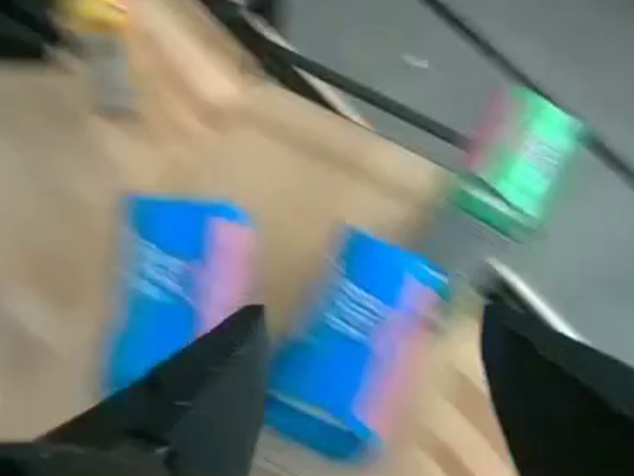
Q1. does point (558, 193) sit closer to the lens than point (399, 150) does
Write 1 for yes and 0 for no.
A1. 0

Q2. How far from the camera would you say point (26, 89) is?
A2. About 52.8 centimetres

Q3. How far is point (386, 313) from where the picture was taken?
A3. About 18.1 centimetres

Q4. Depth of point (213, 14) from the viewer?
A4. About 61.1 centimetres

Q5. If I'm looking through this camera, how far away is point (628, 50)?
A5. About 205.7 centimetres

